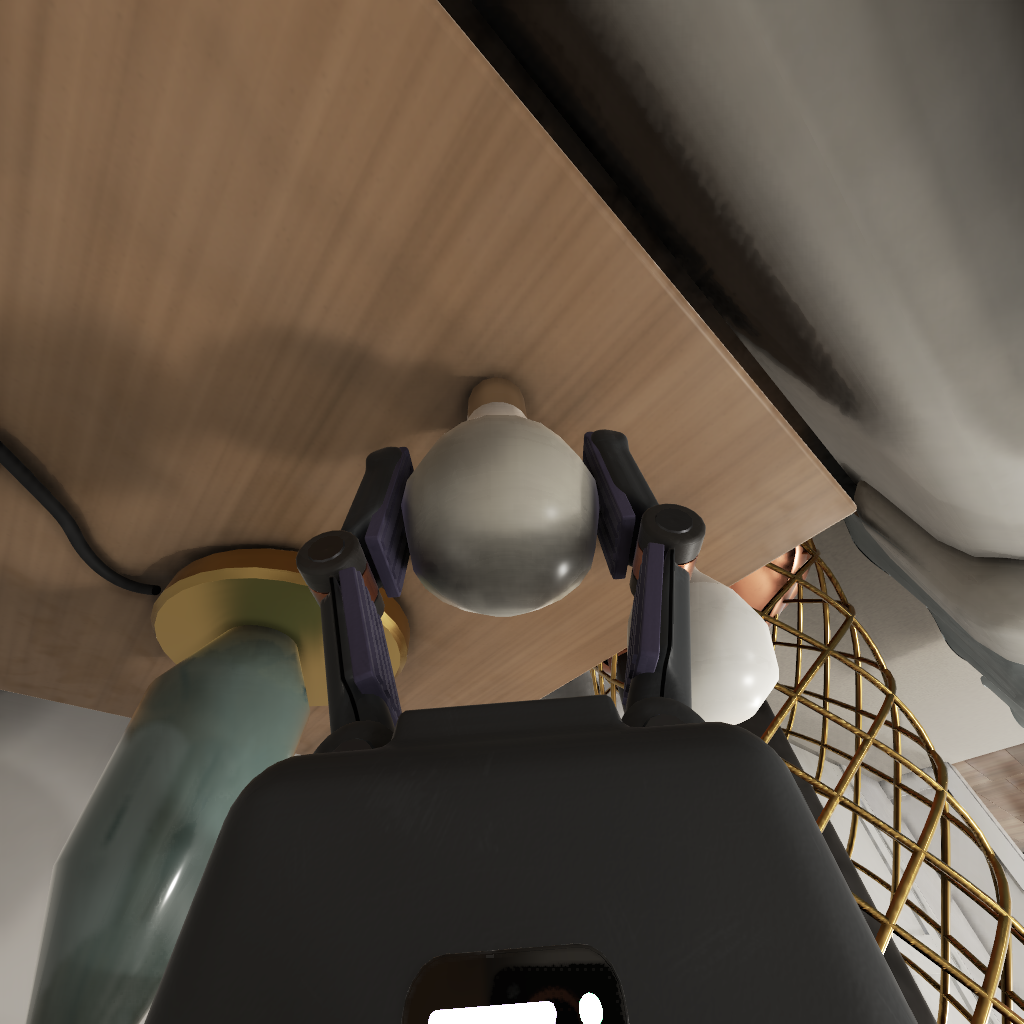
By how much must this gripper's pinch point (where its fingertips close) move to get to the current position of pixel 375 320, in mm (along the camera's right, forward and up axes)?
(-49, 26, 67)

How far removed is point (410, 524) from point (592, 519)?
4.8 centimetres

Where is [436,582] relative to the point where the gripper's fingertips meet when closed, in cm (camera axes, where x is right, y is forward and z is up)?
(-1.6, -2.6, -2.6)

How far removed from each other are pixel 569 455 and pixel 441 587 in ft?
0.161

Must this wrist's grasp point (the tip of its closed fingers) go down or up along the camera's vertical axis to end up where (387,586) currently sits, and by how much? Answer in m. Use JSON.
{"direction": "down", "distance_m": 0.028}

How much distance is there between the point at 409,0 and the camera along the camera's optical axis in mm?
112

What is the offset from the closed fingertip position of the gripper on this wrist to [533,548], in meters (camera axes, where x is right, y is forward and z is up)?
(0.009, -0.037, -0.016)

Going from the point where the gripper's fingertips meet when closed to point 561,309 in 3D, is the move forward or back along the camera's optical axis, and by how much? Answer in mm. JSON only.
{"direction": "forward", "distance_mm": 27}

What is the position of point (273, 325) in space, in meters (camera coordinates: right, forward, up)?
(-0.092, 0.162, 0.072)

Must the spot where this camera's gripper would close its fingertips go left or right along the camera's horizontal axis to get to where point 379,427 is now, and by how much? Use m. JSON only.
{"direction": "left", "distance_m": 0.057}

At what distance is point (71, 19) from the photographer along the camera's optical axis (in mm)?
111

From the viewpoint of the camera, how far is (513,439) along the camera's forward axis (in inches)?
4.19

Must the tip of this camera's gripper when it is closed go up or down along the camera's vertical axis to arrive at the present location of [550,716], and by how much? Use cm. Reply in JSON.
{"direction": "down", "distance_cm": 3.7}

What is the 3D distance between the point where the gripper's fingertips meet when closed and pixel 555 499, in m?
0.039

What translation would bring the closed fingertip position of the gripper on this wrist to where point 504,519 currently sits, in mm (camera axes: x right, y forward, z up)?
(2, -38, -9)

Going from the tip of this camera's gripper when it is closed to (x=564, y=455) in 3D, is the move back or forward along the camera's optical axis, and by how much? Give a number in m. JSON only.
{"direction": "back", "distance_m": 0.026}

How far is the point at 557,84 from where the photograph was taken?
222 millimetres

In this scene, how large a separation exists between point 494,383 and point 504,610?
101 mm

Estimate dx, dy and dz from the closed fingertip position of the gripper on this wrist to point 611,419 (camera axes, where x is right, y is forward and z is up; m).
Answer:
(0.050, 0.059, 0.036)

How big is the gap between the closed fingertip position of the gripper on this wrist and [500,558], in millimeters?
42
